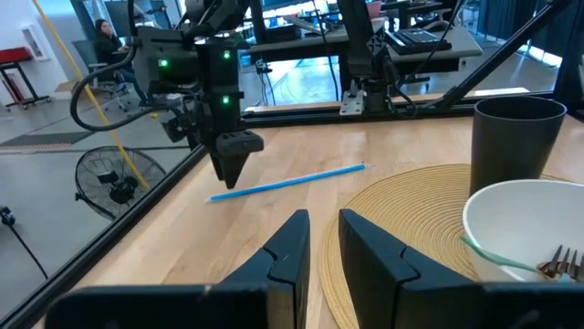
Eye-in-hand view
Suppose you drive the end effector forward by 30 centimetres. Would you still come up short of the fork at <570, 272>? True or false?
false
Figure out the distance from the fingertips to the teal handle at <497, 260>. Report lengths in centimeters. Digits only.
17.8
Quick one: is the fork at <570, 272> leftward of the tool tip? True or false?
false
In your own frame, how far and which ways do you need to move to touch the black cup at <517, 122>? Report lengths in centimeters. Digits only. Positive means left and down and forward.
[-20.2, -0.1, 18.1]
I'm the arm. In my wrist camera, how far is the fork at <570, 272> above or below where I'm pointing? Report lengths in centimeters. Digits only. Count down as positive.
12.3
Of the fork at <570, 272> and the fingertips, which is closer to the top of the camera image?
the fingertips
